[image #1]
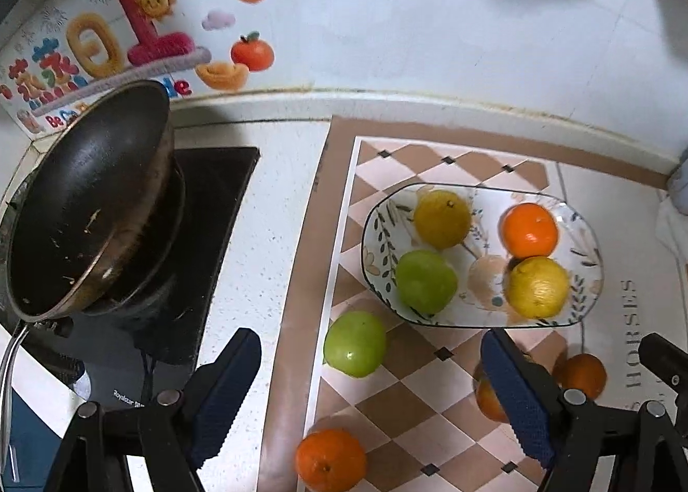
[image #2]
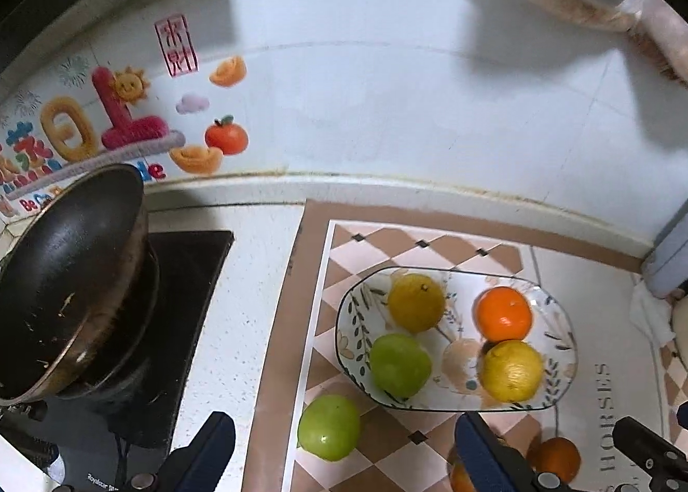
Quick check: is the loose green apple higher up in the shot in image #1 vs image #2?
Yes.
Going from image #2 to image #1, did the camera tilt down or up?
Down.
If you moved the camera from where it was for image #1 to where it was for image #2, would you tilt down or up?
Up.
